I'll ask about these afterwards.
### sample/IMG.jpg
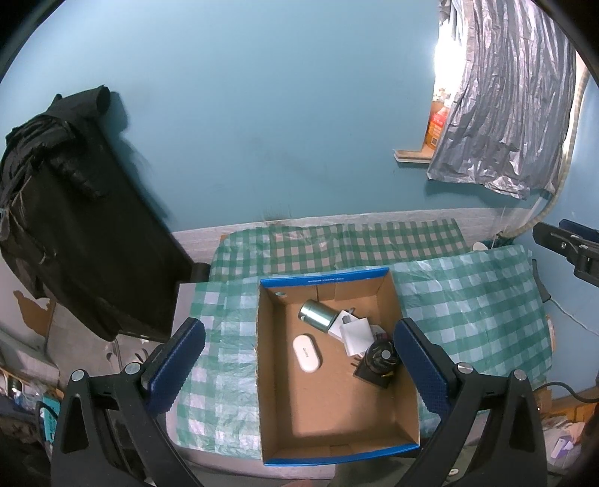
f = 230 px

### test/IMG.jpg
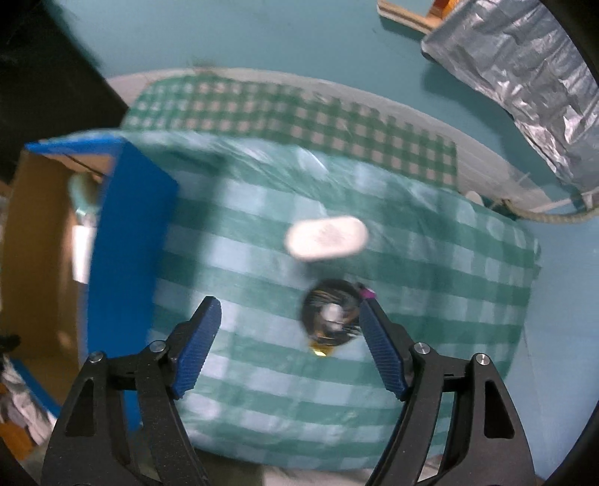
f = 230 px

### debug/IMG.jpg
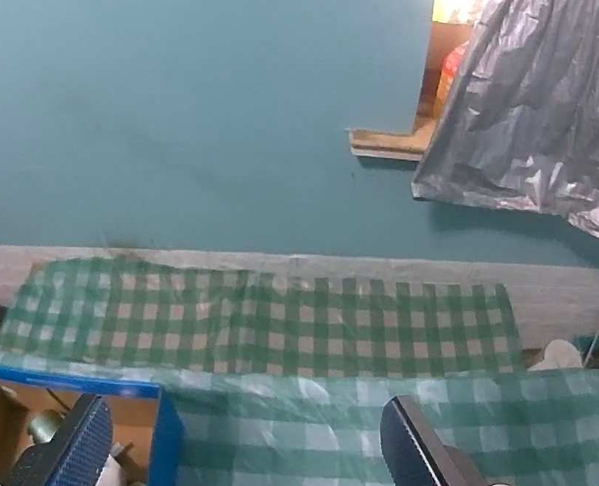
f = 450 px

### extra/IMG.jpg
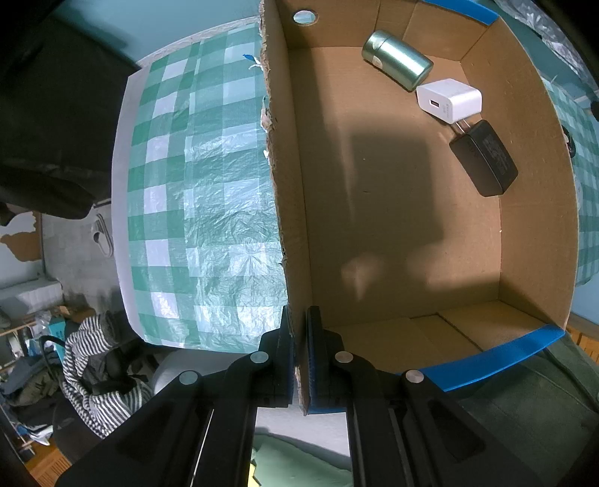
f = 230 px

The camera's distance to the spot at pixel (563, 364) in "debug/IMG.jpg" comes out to ninety-nine centimetres.
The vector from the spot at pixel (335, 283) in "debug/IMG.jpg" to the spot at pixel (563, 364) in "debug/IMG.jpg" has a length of sixty-four centimetres.
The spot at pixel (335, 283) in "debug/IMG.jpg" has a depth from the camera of ninety-eight centimetres.
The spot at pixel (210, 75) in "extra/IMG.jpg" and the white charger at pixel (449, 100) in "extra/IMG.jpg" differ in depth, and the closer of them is the white charger at pixel (449, 100) in "extra/IMG.jpg".
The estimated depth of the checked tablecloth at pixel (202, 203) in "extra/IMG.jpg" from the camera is twenty-one centimetres.
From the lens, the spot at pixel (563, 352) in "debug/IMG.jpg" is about one hundred one centimetres away.
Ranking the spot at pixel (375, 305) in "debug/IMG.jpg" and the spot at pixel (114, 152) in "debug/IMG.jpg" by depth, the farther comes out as the spot at pixel (375, 305) in "debug/IMG.jpg".
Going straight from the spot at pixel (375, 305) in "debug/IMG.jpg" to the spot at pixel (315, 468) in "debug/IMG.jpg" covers fifty-seven centimetres.
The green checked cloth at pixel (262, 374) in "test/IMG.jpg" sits twenty-one centimetres from the camera.
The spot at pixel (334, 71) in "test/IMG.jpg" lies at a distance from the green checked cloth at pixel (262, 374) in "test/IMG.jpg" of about seventy-one centimetres.
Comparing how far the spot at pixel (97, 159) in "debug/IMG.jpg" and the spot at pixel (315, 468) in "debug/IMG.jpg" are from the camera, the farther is the spot at pixel (97, 159) in "debug/IMG.jpg".
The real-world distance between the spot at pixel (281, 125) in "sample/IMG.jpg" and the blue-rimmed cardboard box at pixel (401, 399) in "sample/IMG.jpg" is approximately seventy-six centimetres.
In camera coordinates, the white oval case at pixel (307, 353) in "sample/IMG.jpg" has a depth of forty centimetres.
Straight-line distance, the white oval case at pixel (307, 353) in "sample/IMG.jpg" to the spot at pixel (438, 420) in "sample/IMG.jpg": thirty-one centimetres.
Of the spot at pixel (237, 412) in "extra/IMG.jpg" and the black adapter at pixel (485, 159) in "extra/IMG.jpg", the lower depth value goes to the spot at pixel (237, 412) in "extra/IMG.jpg".
